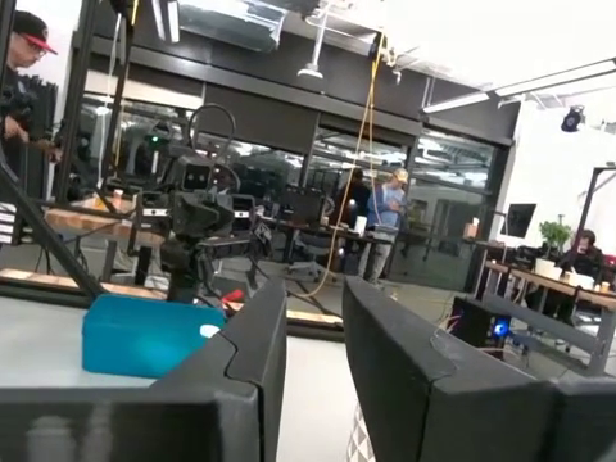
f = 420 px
depth of the point at x=406, y=259 - 4.77 m
depth of the point at x=433, y=179 - 4.78 m
sensor-to-point at x=342, y=158 distance - 4.35 m
